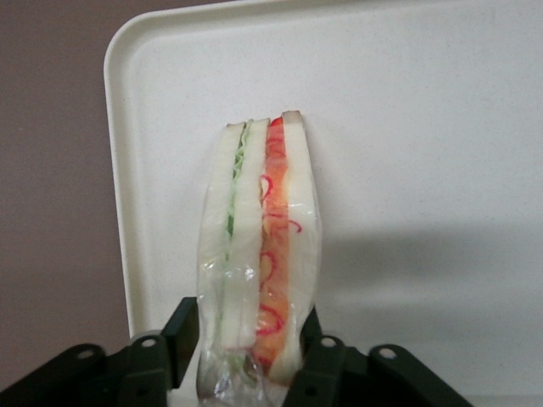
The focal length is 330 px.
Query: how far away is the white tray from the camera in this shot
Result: 19.3 cm
